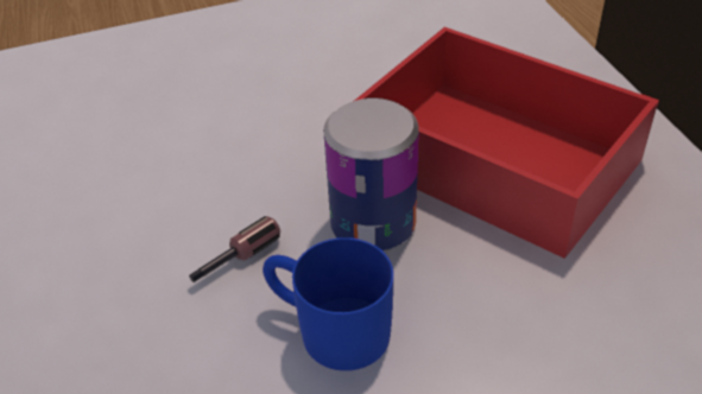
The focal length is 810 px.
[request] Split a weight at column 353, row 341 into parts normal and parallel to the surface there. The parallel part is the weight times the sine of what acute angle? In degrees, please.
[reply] Around 88 degrees.
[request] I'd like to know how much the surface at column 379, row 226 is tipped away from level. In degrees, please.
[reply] Around 90 degrees.
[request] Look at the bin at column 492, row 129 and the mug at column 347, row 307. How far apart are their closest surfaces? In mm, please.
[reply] Around 130 millimeters.
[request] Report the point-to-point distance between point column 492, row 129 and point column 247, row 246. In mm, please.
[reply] Around 274 millimeters.
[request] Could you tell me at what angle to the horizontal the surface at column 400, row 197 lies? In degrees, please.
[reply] Around 90 degrees.
